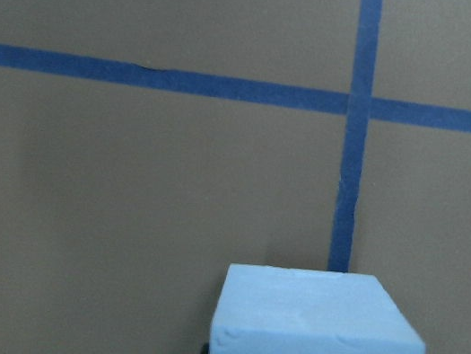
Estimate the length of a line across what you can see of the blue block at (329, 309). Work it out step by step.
Actual size ≈ 5.8 cm
Edge pixels: (216, 309), (396, 309)
Size in the image = 396 - 216 = 180 px
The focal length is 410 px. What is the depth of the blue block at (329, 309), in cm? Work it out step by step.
Distance from the camera = focal length · actual size / size in the image = 410 · 5.8 / 180 = 13.2 cm
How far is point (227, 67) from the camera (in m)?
0.19
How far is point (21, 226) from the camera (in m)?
0.19
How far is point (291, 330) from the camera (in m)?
0.12
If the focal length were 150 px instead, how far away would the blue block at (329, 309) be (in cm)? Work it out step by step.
Distance from the camera = focal length · actual size / size in the image = 150 · 5.8 / 180 = 4.8 cm
